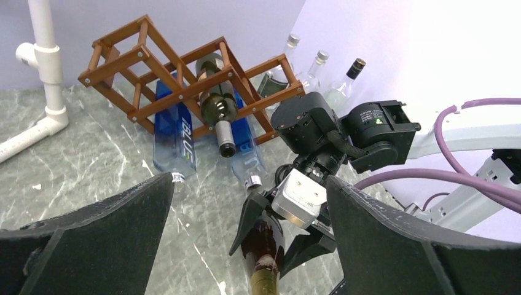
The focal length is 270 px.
Seen from the wrist camera, if a straight sideways move brings the gripper against the blue bottle at pixel <174, 150>, which side of the blue bottle at pixel <174, 150>, left or right, stays untouched? Left
If I poke the right side of the wine bottle at pixel <263, 243>, as seen in the image, does it move closer to the blue bottle at pixel <174, 150>? Yes
